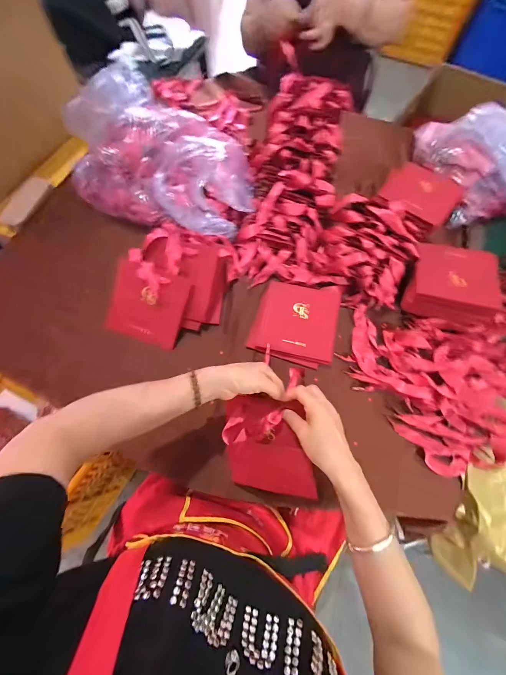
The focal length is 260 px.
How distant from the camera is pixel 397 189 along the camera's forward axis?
23.03 inches

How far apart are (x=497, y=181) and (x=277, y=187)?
504 mm

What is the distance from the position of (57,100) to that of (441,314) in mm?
1779

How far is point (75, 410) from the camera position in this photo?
288 mm

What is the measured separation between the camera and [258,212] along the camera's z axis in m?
0.53

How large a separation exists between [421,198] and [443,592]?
48.80 inches

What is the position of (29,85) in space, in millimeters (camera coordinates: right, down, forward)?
(-917, -1036, 1077)

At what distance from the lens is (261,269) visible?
1.821 feet

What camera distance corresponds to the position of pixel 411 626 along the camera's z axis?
26.1 cm

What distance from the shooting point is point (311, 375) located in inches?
18.91

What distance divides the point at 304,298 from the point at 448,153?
20.27 inches

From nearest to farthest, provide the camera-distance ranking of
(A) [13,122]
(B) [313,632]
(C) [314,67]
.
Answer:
(B) [313,632] < (C) [314,67] < (A) [13,122]

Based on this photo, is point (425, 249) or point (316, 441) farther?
point (425, 249)

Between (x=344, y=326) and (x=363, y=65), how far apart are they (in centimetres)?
109.0

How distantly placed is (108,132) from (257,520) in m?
0.89

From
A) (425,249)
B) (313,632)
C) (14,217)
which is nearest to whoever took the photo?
(313,632)

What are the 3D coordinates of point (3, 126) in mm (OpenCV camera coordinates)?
(-974, -822, 1023)

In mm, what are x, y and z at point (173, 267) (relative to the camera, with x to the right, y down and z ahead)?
(-144, -127, 477)

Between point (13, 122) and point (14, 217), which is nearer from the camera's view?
point (14, 217)

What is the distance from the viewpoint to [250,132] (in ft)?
2.52

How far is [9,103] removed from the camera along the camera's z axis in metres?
1.02

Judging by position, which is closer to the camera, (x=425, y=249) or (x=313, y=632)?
(x=313, y=632)

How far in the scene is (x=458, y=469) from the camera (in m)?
0.43
